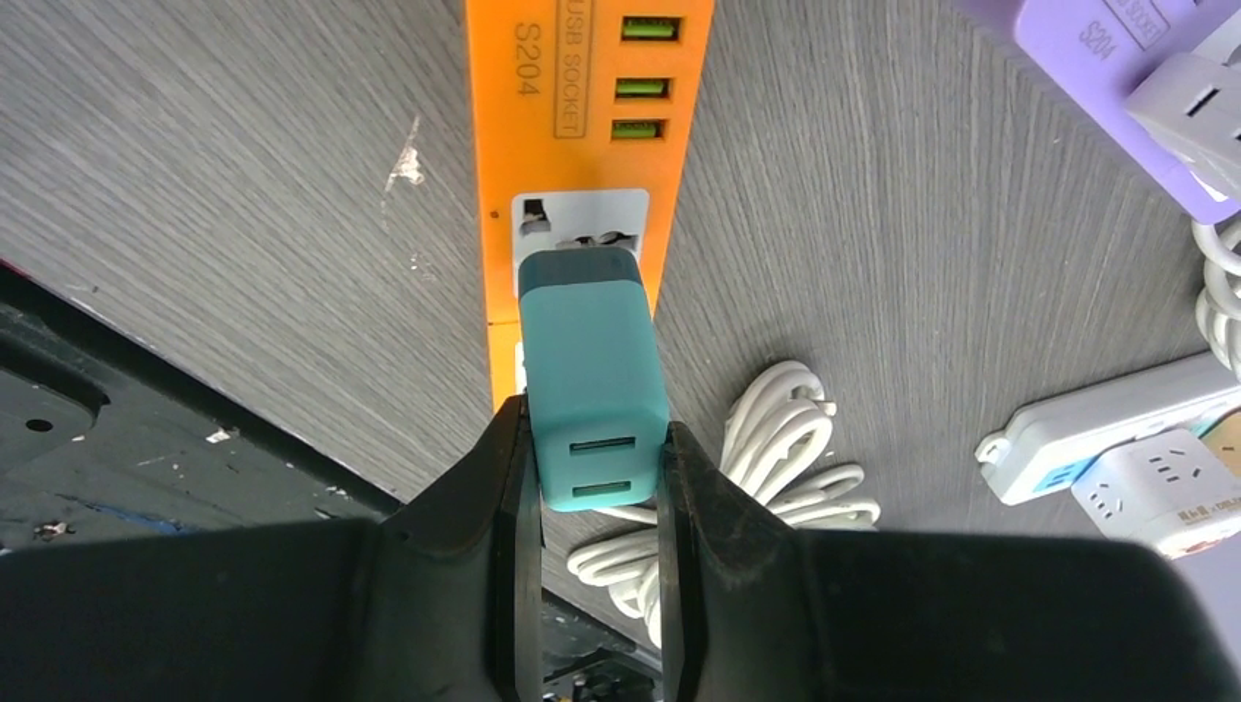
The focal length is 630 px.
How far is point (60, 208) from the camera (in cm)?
15.2
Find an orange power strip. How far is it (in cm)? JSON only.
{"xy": [583, 65], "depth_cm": 12.4}
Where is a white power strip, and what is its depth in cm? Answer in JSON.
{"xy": [1036, 457], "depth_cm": 36.7}
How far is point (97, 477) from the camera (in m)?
0.22
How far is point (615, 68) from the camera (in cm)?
12.6
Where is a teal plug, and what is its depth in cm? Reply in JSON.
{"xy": [596, 395], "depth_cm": 11.7}
